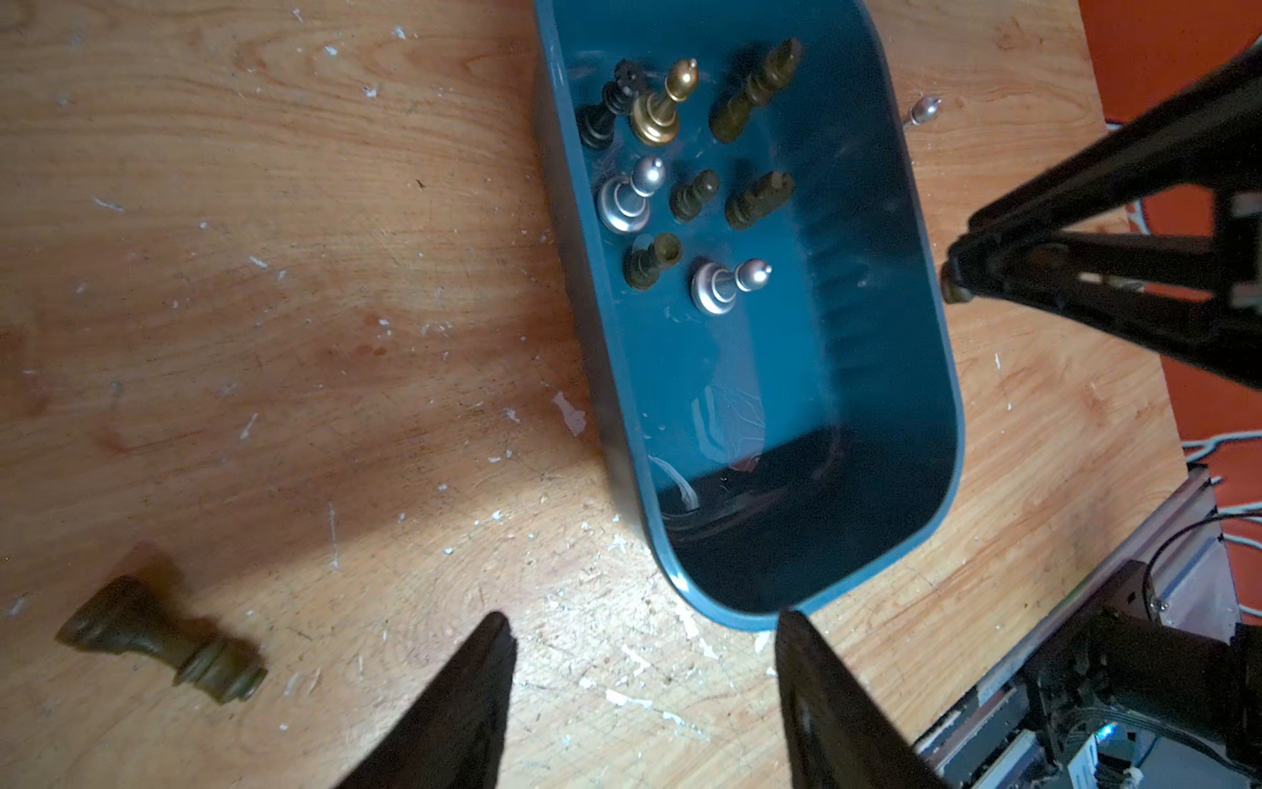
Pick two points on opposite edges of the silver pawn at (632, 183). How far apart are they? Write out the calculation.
Physical size ≈ 3.4 cm
Opposite edges: (613, 231), (643, 157)
Size in the image = √((643 − 613)² + (231 − 157)²) = 80 px
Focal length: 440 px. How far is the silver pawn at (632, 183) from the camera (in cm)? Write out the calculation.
Distance = focal length × physical size / size in the image = 440 × 3.4 / 80 = 18.7 cm
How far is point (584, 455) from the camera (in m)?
0.195
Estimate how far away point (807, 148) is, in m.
0.239
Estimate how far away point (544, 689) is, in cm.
17.9
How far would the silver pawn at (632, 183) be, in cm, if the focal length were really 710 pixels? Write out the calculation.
Distance = focal length × physical size / size in the image = 710 × 3.4 / 80 = 30.2 cm
